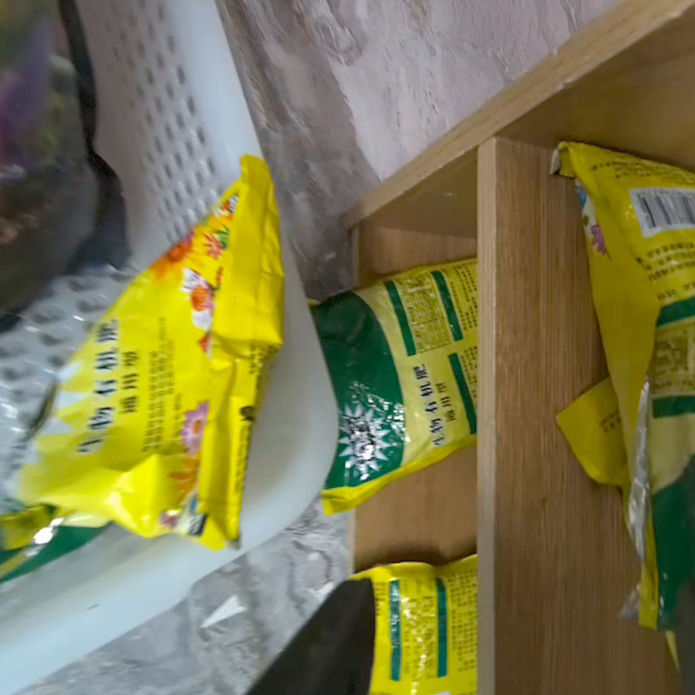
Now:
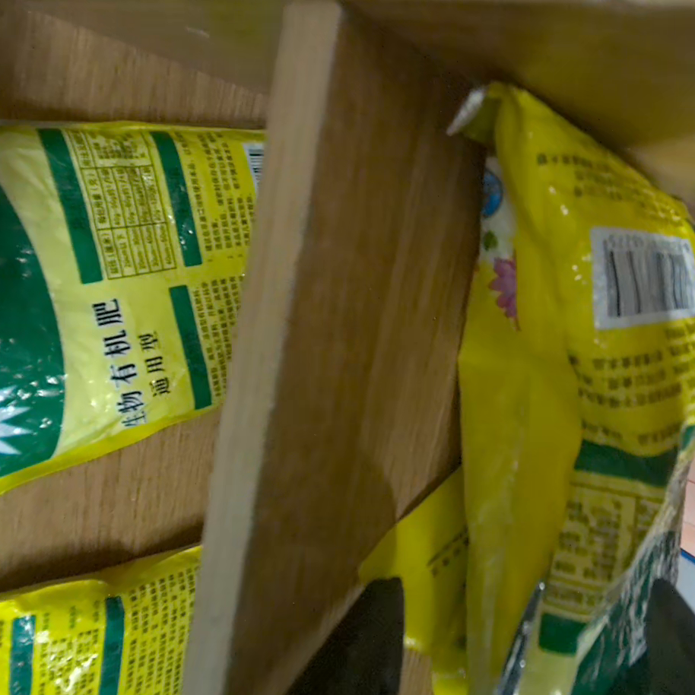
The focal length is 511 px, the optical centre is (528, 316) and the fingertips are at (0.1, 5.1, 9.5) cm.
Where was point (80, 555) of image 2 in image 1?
[418, 552]
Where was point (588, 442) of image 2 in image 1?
[663, 307]
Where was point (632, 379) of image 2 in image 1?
[671, 256]
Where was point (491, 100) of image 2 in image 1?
[562, 151]
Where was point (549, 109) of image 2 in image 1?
[596, 147]
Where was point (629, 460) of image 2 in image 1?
[686, 304]
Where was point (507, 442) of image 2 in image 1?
[622, 326]
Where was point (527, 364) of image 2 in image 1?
[623, 279]
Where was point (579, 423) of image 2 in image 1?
[656, 297]
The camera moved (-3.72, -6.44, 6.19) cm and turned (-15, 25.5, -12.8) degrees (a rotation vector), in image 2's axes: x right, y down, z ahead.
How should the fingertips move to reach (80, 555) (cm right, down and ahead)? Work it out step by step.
Match in image 1: (418, 552)
Lens distortion: small
Without the rotation = (418, 552) rotated by (15, -25.5, 12.8) degrees = (111, 378)
Shift in y = 378 − 555 = -177 px
Pixels from centre = 378 − 316 = 62 px
Depth = (focal length × move down − pixels from centre × move ahead) ÷ shift = (511 × (-6.44) − 62 × 6.19) ÷ (-177) = (-3290.84 − 383.78) ÷ (-177) = -3674.62 ÷ (-177) = 20.8 cm
Right of the camera ≈ -18.2 cm
Down from the camera ≈ 9.1 cm
From the fingertips = (right, down, depth) − fingertips = (-18.2, 9.1, 20.8) − (0.1, 5.1, 9.5) = (-18.3, 4.0, 11.3) cm
Between the fingers? no
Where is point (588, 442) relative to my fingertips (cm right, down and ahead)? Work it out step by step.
Match in image 1: (663, 307)
Lens distortion: small
Without the rotation = (663, 307) rotated by (15, -25.5, 12.8) degrees = (447, 175)
Shift in y = 175 − 442 = -267 px
Pixels from centre = 175 − 316 = -141 px
Depth = (focal length × move down − pixels from centre × move ahead) ÷ shift = (511 × (-6.44) − (-141) × 6.19) ÷ (-267) = (-3290.84 − (-872.79)) ÷ (-267) = -2418.05 ÷ (-267) = 9.1 cm
Right of the camera = (x − centre x) × depth ÷ focal length = (588 − 528) × 9.1 ÷ 511 = 1.1 cm
Down from the camera = (y − centre y) × depth ÷ focal length = (442 − 316) × 9.1 ÷ 511 = 2.2 cm
From the fingertips = (right, down, depth) − fingertips = (1.1, 2.2, 9.1) − (0.1, 5.1, 9.5) = (1.0, -2.9, -0.4) cm
Between the fingers? no
